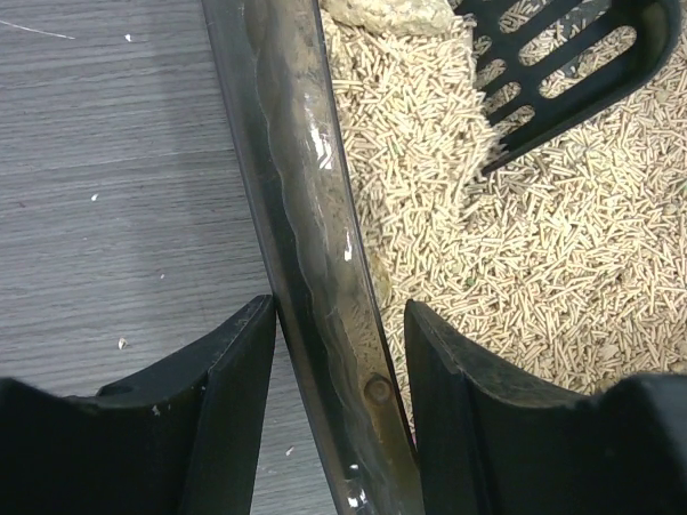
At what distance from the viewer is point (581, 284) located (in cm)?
19.6

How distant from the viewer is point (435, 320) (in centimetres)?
11.8

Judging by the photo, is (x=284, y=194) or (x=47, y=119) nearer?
(x=284, y=194)

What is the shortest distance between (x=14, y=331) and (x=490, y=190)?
212mm

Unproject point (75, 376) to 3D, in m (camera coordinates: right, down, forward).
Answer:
(-0.116, 0.052, 0.192)

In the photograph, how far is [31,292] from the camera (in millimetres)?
190

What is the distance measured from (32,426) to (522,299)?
0.614 ft

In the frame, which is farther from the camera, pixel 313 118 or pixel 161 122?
pixel 161 122

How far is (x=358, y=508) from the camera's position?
0.136 m

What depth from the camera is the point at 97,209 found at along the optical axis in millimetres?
193

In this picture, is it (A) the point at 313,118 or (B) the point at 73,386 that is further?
(B) the point at 73,386

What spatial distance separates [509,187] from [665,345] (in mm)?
106

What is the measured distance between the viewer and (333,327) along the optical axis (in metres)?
0.123

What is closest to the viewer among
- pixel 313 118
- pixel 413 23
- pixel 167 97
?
pixel 313 118

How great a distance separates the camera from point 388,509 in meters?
0.127

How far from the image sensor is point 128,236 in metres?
0.195

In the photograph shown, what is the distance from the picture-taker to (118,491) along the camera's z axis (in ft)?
0.172

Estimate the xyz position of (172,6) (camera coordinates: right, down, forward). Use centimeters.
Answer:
(-7.7, -11.3, 19.7)

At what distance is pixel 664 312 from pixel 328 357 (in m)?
0.170

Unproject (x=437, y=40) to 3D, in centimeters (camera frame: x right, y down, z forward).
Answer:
(3.9, -8.9, 18.2)

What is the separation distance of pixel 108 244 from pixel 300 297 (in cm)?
11.2

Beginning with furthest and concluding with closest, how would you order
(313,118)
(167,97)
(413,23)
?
(167,97)
(413,23)
(313,118)

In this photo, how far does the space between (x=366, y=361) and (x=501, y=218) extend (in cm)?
10.2
